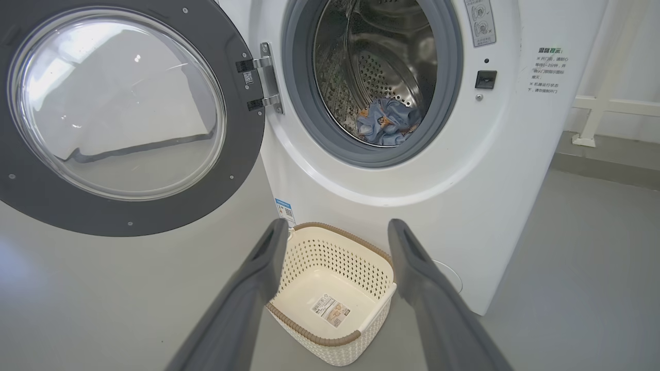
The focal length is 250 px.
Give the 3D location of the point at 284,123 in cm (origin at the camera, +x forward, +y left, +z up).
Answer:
(54.9, 9.6, 12.6)

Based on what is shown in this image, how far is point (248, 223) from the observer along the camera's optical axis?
2.712 ft

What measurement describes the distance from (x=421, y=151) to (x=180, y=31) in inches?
16.23

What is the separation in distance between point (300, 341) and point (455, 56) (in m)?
0.495

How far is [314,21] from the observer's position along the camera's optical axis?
438mm

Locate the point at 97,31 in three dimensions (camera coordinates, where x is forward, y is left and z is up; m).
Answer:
(0.323, 0.308, 0.200)

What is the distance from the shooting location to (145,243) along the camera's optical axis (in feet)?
2.643

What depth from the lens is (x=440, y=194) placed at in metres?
0.388

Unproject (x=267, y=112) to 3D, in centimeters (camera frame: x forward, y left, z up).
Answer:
(53.1, 12.9, 14.6)

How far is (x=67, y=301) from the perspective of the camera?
63.9 centimetres

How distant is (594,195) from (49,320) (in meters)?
1.482

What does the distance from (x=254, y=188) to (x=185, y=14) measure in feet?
2.278

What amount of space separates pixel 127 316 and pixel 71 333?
0.422 feet

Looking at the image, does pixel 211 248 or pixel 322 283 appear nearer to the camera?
pixel 322 283

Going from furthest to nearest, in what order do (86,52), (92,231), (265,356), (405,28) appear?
1. (405,28)
2. (265,356)
3. (92,231)
4. (86,52)

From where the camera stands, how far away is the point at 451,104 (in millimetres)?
338

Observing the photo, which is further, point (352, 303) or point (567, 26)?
point (352, 303)

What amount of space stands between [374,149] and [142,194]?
0.415m

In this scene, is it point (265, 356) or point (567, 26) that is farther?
point (265, 356)

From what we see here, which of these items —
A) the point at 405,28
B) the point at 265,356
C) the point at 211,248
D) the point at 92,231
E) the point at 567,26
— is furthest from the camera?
the point at 211,248

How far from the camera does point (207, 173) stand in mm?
477

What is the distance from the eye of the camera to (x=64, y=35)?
306 millimetres

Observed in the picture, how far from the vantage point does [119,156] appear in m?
0.382
